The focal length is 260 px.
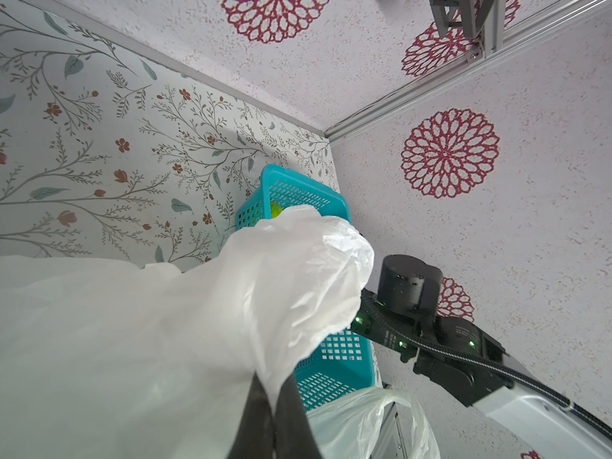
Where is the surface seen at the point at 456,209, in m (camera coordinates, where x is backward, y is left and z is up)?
(-0.692, -0.374, 0.047)

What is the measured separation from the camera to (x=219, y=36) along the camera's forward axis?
412 millimetres

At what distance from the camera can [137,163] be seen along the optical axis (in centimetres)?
30.8

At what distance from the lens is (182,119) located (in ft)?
1.235

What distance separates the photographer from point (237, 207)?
0.435 metres

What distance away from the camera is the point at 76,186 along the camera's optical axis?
251mm

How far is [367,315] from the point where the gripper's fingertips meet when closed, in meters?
0.282

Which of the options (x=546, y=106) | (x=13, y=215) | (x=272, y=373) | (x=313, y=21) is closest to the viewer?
(x=272, y=373)

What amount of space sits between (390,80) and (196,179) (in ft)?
1.853

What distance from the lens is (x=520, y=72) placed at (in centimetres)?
61.7

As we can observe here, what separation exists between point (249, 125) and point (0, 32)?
335 mm

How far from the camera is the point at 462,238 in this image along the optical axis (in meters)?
0.688

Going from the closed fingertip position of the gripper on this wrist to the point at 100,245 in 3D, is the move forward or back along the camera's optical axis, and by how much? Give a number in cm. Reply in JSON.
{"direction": "forward", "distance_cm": 16.5}

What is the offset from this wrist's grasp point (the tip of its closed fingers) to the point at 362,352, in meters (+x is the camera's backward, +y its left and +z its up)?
(-0.373, -0.106, -0.152)

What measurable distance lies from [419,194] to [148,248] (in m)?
0.676

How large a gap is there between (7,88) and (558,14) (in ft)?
2.914

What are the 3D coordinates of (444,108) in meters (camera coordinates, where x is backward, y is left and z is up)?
(-0.699, -0.349, 0.291)

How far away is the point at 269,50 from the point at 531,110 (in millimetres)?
572

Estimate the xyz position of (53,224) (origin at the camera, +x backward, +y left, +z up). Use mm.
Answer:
(-229, 251, 5)

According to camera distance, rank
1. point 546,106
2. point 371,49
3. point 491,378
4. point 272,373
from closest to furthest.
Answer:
1. point 272,373
2. point 491,378
3. point 371,49
4. point 546,106

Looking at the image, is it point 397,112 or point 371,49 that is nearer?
point 371,49

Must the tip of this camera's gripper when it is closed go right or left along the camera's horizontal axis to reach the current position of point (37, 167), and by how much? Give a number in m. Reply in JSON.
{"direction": "left", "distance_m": 0.255}

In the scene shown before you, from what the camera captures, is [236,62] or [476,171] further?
[476,171]

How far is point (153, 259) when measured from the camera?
300mm

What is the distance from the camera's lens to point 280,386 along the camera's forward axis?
0.259ft

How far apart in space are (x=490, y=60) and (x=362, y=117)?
0.297 meters

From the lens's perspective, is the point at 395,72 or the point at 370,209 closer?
the point at 395,72
